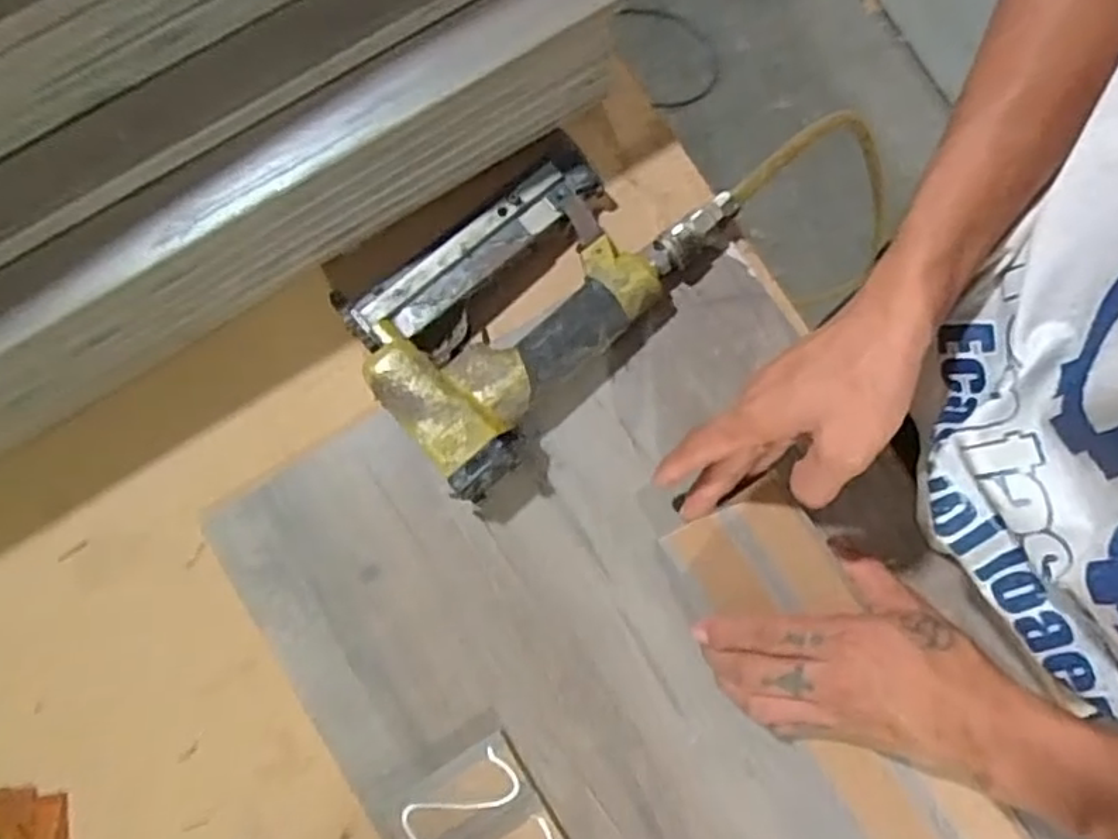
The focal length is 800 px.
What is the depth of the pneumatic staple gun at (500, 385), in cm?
48.4
